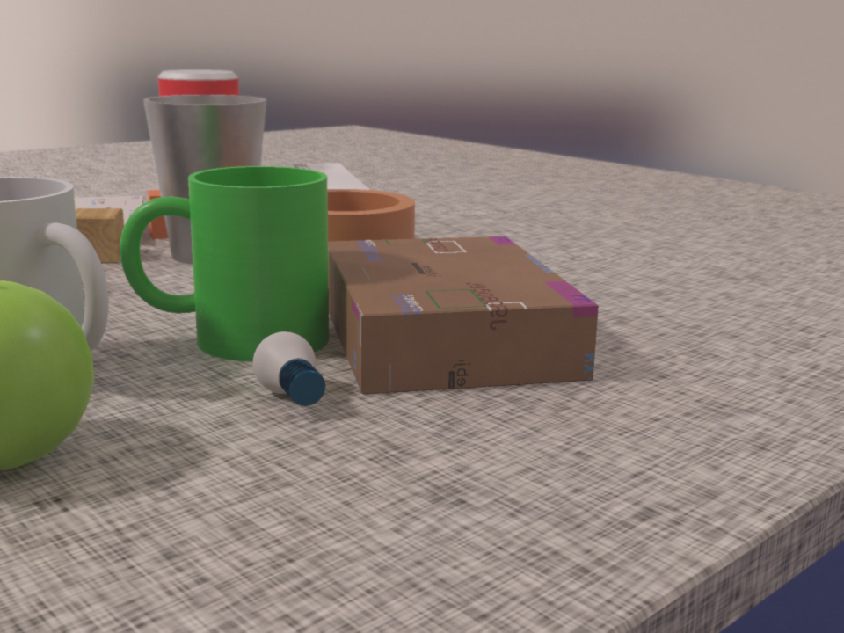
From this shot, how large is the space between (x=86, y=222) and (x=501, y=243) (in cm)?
29.3

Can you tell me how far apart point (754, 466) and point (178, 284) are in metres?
0.390

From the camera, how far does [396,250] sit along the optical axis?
0.567m

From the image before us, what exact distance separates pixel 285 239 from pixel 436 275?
0.083 metres

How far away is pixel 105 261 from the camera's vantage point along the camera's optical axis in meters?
0.682

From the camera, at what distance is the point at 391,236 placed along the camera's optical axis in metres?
0.639

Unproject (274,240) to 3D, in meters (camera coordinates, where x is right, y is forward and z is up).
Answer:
(-0.073, 0.479, 0.038)

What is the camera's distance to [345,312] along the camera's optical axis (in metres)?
0.497

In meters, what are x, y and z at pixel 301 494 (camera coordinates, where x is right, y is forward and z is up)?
(-0.045, 0.360, -0.066)

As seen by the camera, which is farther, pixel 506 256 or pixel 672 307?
pixel 672 307

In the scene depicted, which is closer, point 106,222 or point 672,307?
point 672,307

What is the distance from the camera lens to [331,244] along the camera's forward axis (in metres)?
0.577

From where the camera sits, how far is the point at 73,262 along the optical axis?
0.461 m

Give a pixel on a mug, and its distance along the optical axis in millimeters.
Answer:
(245, 257), 480 millimeters

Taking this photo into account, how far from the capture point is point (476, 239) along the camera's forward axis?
598 mm

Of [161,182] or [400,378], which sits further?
[161,182]

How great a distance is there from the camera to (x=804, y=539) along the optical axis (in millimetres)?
362

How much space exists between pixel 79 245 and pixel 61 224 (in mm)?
16
